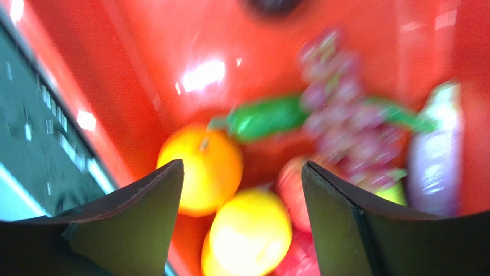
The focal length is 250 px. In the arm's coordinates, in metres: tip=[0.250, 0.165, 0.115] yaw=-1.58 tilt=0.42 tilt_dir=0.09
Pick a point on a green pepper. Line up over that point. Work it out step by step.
Green pepper: pixel (268, 117)
Going straight down, the gripper lands at: (244, 132)
Gap right in the picture ~ 0.018 m
Gap up in the picture ~ 0.010 m
Picture right, in the arm's axes = (cos(yaw), sin(yaw)) = (cos(-1.58), sin(-1.58)) = (-0.009, -1.000)
Picture up, in the arm's axes = (-sin(yaw), cos(yaw)) = (1.000, -0.009)
Move = gap right * picture right + gap up * picture up = 0.018 * (-0.009, -1.000) + 0.010 * (1.000, -0.009) = (0.010, -0.018) m
Target = tip + move = (0.250, 0.165) + (0.010, -0.018) = (0.260, 0.147) m
Length of the move = sqrt(0.010**2 + (-0.018)**2) = 0.021 m
Lined up already (within 0.02 m)? 0.021 >= 0.02, so no
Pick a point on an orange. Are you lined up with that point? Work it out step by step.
Orange: pixel (204, 148)
Going straight down, the gripper lands at: (244, 132)
Gap right in the picture ~ -0.031 m
Gap up in the picture ~ -0.011 m
Picture right, in the arm's axes = (cos(yaw), sin(yaw)) = (cos(-1.58), sin(-1.58)) = (-0.009, -1.000)
Picture up, in the arm's axes = (-sin(yaw), cos(yaw)) = (1.000, -0.009)
Move = gap right * picture right + gap up * picture up = -0.031 * (-0.009, -1.000) + (-0.011) * (1.000, -0.009) = (-0.011, 0.031) m
Target = tip + move = (0.250, 0.165) + (-0.011, 0.031) = (0.239, 0.196) m
Length of the move = sqrt((-0.011)**2 + 0.031**2) = 0.033 m
Lined up (within 0.02 m)? 0.033 >= 0.02, so no
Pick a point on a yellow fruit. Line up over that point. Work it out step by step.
Yellow fruit: pixel (250, 232)
Going straight down, the gripper lands at: (244, 132)
Gap right in the picture ~ 0.006 m
Gap up in the picture ~ -0.069 m
Picture right, in the arm's axes = (cos(yaw), sin(yaw)) = (cos(-1.58), sin(-1.58)) = (-0.009, -1.000)
Picture up, in the arm's axes = (-sin(yaw), cos(yaw)) = (1.000, -0.009)
Move = gap right * picture right + gap up * picture up = 0.006 * (-0.009, -1.000) + (-0.069) * (1.000, -0.009) = (-0.069, -0.005) m
Target = tip + move = (0.250, 0.165) + (-0.069, -0.005) = (0.181, 0.160) m
Length of the move = sqrt((-0.069)**2 + (-0.005)**2) = 0.069 m
Lined up already (within 0.02 m)? 0.069 >= 0.02, so no
